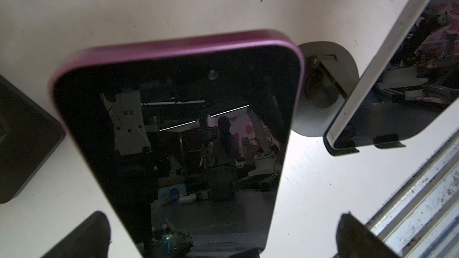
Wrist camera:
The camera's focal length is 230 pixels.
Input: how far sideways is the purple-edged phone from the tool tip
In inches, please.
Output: Something like 0.6 inches to the left.
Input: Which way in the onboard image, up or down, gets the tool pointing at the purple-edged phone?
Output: Move the hand up.
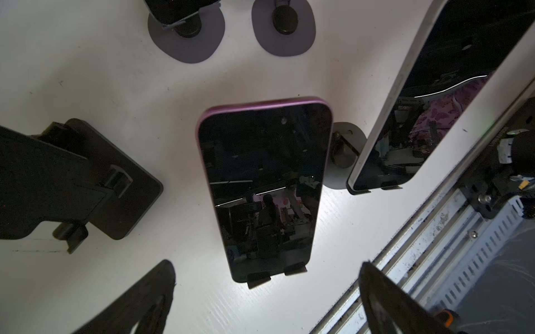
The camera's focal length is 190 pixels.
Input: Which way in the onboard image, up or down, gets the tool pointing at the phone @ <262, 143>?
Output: Move the hand up.
